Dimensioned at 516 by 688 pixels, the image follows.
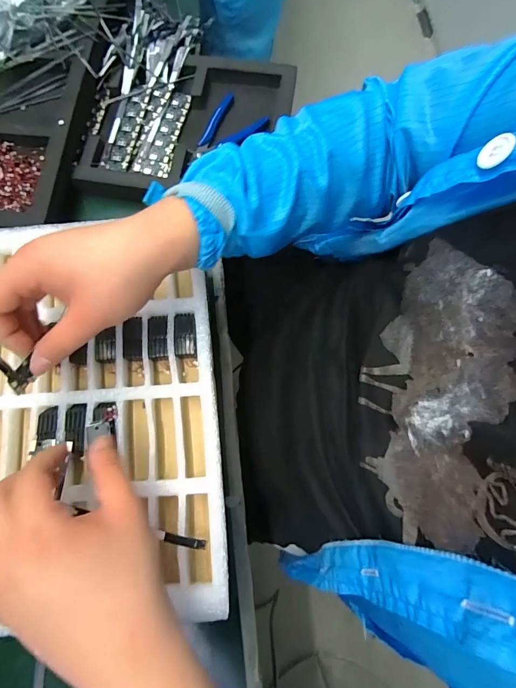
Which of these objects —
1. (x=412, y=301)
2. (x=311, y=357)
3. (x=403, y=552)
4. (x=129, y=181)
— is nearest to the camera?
(x=403, y=552)

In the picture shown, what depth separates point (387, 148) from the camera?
1.015 ft

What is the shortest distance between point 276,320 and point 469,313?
303 mm

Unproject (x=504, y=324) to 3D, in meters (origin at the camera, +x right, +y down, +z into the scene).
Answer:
(0.131, -0.012, 0.219)

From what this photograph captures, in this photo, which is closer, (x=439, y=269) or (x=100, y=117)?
(x=439, y=269)

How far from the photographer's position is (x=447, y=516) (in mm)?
232

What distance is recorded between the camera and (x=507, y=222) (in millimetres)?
228

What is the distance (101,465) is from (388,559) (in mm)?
198

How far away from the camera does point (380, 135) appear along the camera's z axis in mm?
300

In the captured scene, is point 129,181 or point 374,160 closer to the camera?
point 374,160

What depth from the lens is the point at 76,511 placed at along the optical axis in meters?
0.282

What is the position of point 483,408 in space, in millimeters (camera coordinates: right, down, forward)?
(127, 36, 233)

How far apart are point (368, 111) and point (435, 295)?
0.507 ft

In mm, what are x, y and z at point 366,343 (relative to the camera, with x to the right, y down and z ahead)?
(87, -2, 322)

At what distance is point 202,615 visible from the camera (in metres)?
0.281

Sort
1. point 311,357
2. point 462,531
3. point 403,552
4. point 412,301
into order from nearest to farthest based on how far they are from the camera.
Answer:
point 462,531, point 403,552, point 412,301, point 311,357

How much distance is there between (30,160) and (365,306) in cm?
41.6

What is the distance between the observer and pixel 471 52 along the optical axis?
0.914 ft

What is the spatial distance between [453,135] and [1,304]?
332mm

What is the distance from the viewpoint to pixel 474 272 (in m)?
0.241

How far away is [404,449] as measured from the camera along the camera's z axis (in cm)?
27.1

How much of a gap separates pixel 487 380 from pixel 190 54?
532 millimetres

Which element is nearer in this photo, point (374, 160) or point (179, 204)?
point (179, 204)
